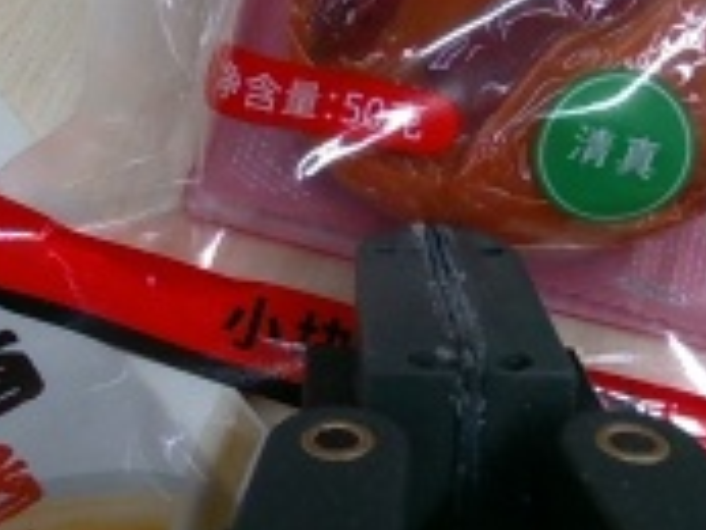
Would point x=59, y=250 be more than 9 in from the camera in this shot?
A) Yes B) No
B)
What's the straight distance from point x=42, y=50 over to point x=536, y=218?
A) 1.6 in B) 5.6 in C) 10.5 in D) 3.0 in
D)
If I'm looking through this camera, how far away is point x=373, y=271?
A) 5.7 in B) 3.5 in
B)
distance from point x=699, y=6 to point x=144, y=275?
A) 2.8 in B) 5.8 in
A)
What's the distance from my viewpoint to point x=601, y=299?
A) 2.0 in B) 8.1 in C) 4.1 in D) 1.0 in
C)
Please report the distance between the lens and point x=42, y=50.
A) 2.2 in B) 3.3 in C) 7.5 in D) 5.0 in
D)
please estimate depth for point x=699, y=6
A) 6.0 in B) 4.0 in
B)
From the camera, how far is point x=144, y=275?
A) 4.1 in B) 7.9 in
A)
